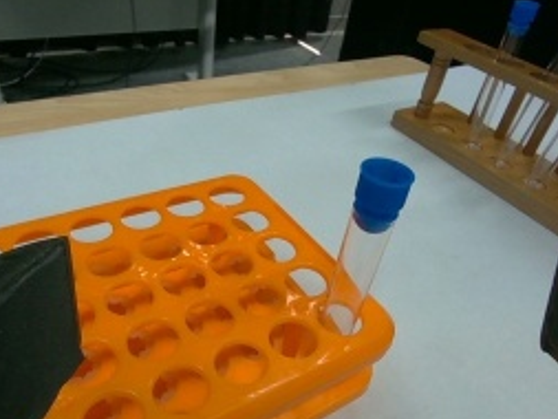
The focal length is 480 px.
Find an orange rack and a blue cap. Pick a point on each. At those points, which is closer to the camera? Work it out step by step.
Orange rack: at (217, 367), depth ≈ 16.7 cm
Blue cap: at (387, 177), depth ≈ 14.5 cm
Compare the depths: 14.5 < 16.7
Closer: blue cap
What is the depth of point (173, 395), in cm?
16.1
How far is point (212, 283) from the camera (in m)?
0.193
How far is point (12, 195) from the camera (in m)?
0.297
